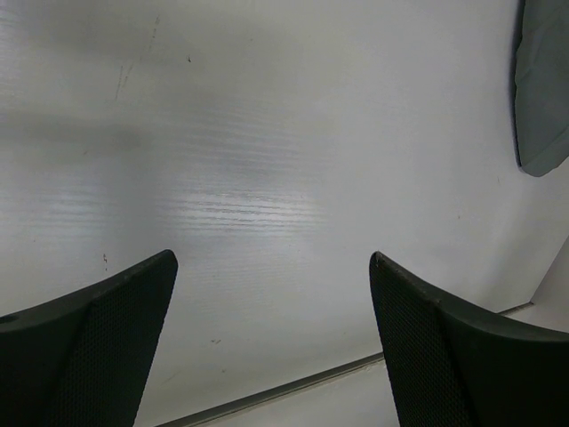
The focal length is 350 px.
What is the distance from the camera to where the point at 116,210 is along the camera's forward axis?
0.20m

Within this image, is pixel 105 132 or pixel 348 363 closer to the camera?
pixel 105 132

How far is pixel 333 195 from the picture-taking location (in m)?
0.28

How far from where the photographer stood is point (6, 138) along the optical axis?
0.521 feet

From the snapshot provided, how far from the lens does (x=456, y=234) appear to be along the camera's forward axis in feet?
1.39

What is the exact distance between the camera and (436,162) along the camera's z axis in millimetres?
341

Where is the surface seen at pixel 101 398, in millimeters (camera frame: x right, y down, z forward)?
(-47, 47, 90)

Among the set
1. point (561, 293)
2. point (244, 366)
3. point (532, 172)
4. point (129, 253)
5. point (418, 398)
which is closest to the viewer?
point (418, 398)

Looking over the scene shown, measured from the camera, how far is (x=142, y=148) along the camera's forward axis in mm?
192

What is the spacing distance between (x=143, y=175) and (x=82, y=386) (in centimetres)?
13.7

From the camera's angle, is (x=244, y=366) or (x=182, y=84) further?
(x=244, y=366)

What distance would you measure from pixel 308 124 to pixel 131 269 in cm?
16.5

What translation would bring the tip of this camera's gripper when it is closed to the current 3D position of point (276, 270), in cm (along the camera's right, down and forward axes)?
(0.0, 2.8, 13.8)

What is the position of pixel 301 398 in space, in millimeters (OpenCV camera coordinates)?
(19, 201, 384)

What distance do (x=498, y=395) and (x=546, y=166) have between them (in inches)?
18.84

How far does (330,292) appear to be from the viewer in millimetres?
339

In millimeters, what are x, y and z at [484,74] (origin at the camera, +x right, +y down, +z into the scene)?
(187, -133, 323)

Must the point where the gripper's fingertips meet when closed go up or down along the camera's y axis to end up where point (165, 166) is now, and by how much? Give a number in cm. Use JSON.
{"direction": "up", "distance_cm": 4.6}

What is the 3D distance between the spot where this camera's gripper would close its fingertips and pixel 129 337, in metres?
0.06

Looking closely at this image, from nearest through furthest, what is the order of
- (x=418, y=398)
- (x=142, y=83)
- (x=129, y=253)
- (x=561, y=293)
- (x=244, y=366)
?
(x=418, y=398)
(x=142, y=83)
(x=129, y=253)
(x=244, y=366)
(x=561, y=293)

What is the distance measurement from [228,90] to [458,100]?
0.741 feet

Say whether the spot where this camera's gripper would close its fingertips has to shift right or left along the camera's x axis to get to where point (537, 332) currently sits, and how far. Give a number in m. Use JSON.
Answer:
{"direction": "right", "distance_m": 0.056}

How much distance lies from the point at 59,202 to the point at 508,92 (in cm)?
40.8

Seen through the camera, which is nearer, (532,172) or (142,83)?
(142,83)

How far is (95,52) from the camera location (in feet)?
0.53

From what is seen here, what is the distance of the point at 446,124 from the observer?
32.5cm

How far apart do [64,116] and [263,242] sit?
0.495 feet
